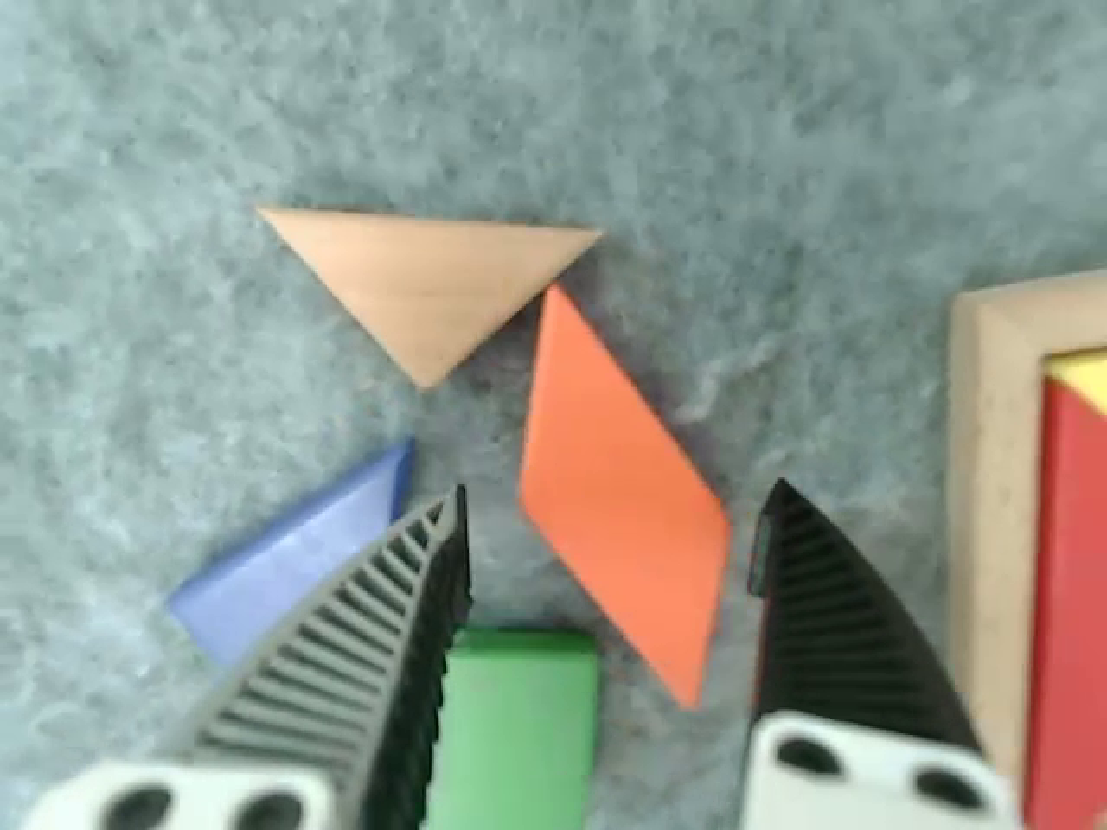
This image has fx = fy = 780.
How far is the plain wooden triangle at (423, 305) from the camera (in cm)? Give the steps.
Actual size ≈ 2.3 cm
Edge pixels: (418, 386), (430, 218)
Apparent size = √((430 − 418)² + (386 − 218)²) = 168 px
Depth = focal length × actual size ÷ apparent size = 780 × 2.3 ÷ 168 = 10.7 cm
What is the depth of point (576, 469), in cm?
10.9
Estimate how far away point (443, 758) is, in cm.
12.8
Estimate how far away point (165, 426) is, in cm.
12.0
